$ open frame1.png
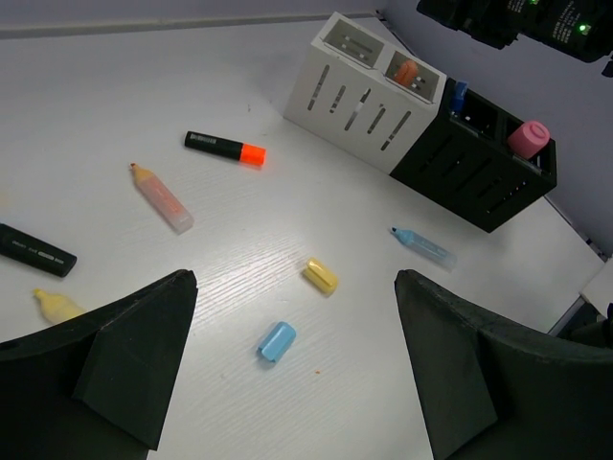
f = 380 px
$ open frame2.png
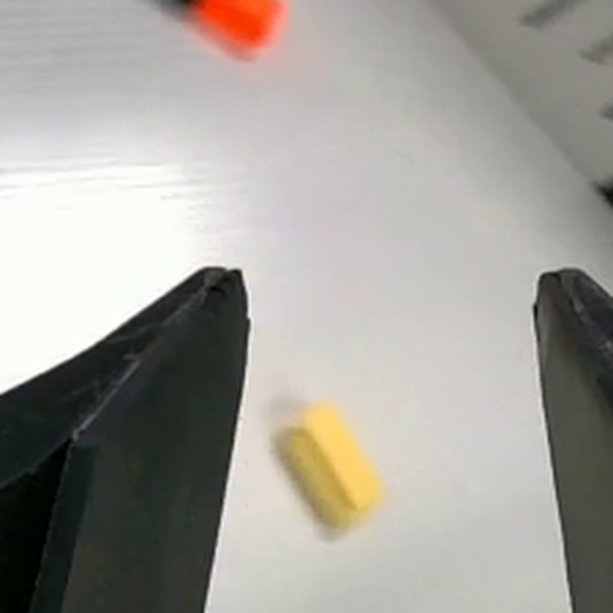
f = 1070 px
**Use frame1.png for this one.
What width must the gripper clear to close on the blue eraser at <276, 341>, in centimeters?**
2.5 cm

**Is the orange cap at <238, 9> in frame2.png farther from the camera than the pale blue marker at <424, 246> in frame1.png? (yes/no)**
No

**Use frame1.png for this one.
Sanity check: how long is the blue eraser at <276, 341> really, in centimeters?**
4.2 cm

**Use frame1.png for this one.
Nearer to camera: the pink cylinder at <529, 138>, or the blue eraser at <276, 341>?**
The blue eraser

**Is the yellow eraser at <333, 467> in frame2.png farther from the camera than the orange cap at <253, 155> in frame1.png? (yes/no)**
No

